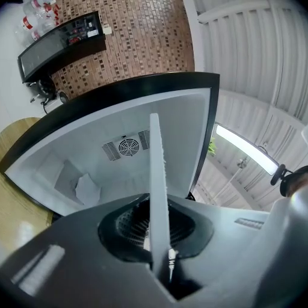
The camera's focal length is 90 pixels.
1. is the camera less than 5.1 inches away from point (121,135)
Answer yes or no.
no
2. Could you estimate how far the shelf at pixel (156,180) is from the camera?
3.2 inches
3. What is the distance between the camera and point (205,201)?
108.8 inches
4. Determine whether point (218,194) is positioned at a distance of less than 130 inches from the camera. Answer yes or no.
yes
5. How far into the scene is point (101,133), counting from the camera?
10.2 inches
